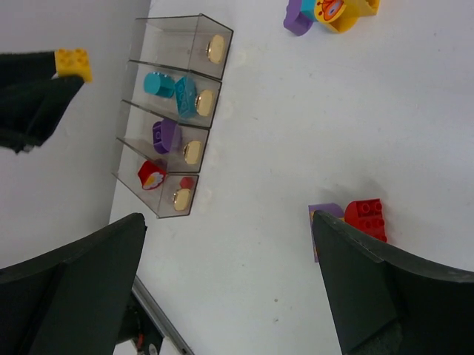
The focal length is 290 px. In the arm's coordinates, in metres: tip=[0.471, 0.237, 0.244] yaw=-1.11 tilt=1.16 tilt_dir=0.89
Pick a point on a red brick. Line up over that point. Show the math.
Red brick: at (365, 216)
Spot straight below the gripper: (365, 212)
Gap right in the image ≈ -0.002 m
Gap up in the image ≈ -0.004 m
Image right, in the arm's axes = (cos(yaw), sin(yaw)) = (cos(-1.11), sin(-1.11)) = (0.445, -0.896)
Image up, in the arm's axes = (-sin(yaw), cos(yaw)) = (0.896, 0.445)
Move = gap right * image right + gap up * image up = -0.002 * (0.445, -0.896) + (-0.004) * (0.896, 0.445) = (-0.004, 0.000) m
New position = tip + move = (0.471, 0.237) + (-0.004, 0.000) = (0.467, 0.237) m
Length of the move = sqrt((-0.004)^2 + 0.000^2) = 0.004 m
Lined up to begin with (within 0.02 m)? 0.004 < 0.02, so yes
